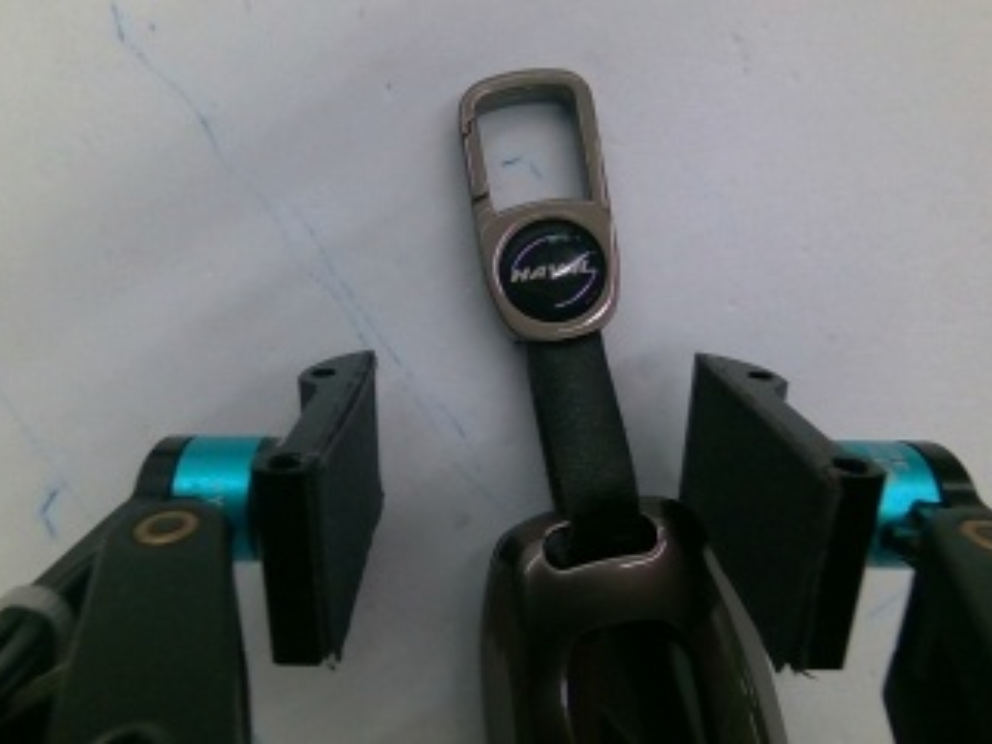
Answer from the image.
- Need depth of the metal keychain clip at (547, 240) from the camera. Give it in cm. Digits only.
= 9.9
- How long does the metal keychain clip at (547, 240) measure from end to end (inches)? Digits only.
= 1.6
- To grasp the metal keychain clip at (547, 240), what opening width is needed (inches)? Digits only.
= 0.8
